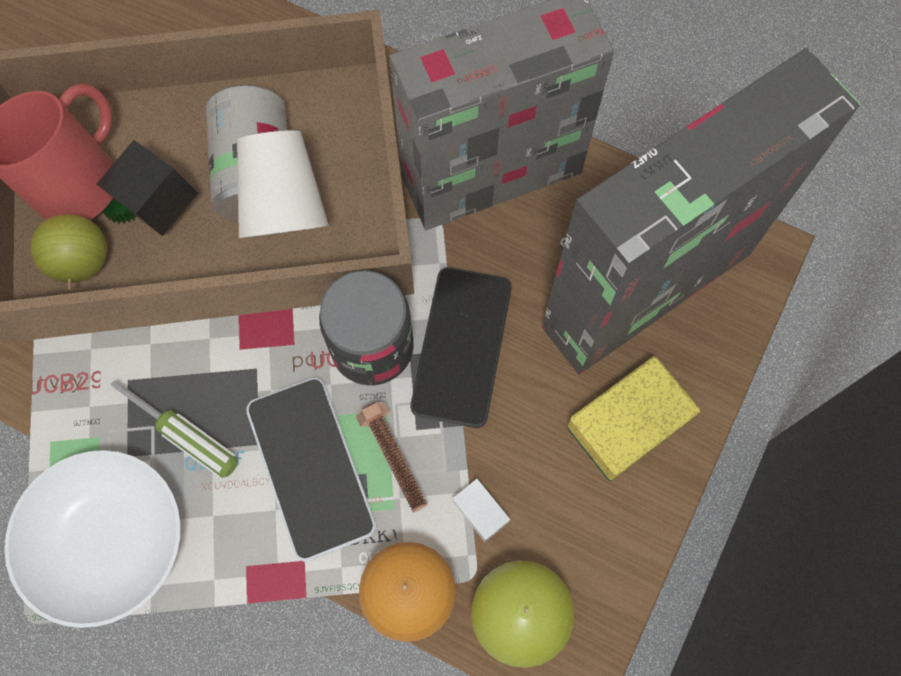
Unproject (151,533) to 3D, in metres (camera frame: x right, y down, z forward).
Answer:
(-0.257, 0.168, 0.845)

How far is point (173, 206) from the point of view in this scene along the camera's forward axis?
2.931 ft

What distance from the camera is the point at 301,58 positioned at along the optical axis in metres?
0.97

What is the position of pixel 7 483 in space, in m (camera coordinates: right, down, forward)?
(-0.678, 0.223, 1.504)

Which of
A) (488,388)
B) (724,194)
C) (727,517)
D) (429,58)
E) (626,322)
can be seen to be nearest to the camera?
(724,194)

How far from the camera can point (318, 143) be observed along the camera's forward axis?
0.96 metres

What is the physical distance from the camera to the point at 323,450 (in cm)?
86.4

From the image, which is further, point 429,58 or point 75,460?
point 75,460

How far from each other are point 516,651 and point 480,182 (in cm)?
40.4

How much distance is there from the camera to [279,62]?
0.97 metres

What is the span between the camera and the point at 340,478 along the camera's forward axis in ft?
2.81

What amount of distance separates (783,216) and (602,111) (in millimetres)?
355

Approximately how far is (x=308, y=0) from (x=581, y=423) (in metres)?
1.21

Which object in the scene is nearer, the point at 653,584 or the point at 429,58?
the point at 429,58

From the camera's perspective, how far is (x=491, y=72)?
757 millimetres

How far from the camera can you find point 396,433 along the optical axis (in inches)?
34.52

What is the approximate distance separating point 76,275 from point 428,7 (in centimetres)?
108.3
